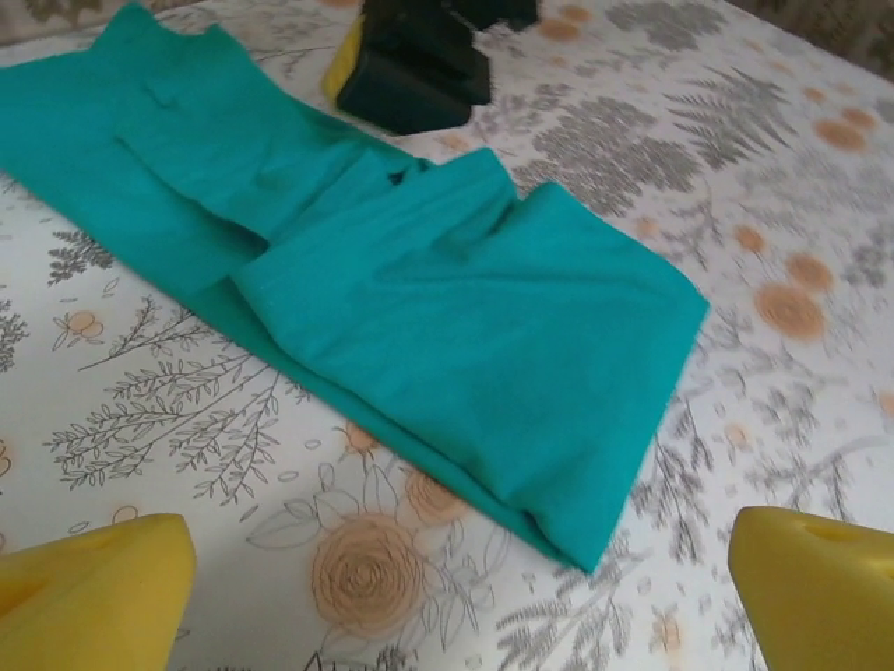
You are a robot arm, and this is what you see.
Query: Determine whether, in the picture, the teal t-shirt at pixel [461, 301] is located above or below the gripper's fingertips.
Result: Above.
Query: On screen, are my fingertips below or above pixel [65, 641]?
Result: Above.
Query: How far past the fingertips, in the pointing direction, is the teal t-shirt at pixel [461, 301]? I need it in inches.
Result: 6.1 inches.
